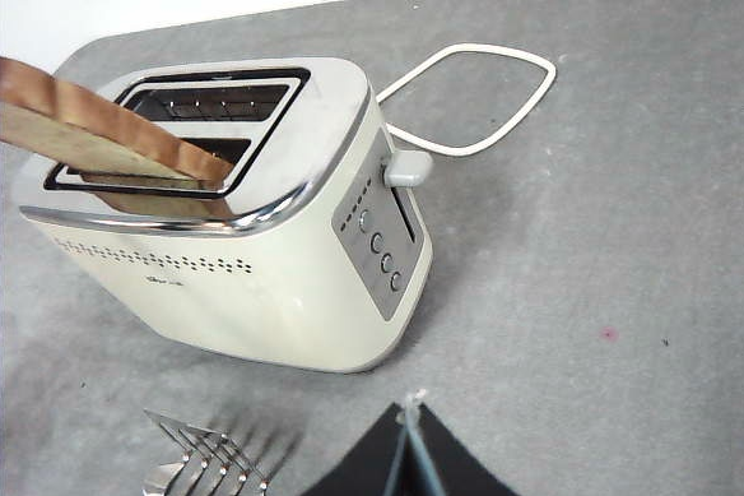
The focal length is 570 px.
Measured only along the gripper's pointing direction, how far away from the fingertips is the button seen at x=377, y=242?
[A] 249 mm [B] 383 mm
A
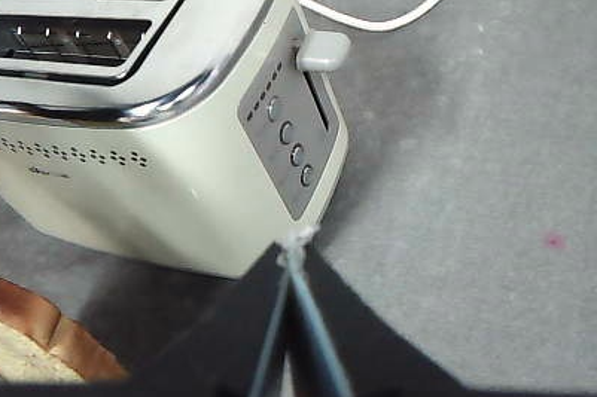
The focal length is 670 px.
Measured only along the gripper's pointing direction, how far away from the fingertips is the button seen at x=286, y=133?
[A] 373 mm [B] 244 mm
B
